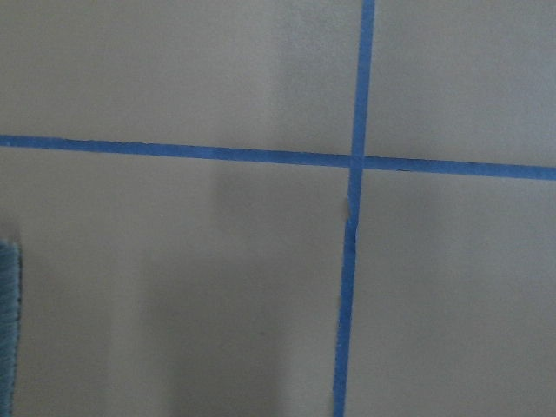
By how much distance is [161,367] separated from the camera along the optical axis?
312 mm

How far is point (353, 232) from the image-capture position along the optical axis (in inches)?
12.16

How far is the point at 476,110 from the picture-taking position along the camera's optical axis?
30.9 centimetres

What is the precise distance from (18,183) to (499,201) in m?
0.38

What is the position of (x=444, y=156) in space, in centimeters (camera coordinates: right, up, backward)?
(12.7, 3.9, -30.8)

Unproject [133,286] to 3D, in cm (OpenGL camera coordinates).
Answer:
(-11.5, -6.3, -31.8)

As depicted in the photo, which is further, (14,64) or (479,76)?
(14,64)

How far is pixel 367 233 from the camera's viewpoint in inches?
12.13

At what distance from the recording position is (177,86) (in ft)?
1.07

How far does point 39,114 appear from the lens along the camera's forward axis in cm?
33.3

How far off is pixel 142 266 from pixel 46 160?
0.12 metres

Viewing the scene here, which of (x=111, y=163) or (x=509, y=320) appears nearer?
(x=509, y=320)

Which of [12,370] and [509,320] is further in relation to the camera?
[12,370]

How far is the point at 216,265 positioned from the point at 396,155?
0.16 m

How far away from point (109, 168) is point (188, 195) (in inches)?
2.76

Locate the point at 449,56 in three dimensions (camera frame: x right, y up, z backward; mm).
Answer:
(133, 118, -313)

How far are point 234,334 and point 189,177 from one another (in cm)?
12.7

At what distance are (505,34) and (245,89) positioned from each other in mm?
207

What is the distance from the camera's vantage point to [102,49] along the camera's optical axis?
33.3 centimetres

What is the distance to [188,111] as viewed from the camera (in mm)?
324

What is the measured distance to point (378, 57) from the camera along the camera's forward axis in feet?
1.04
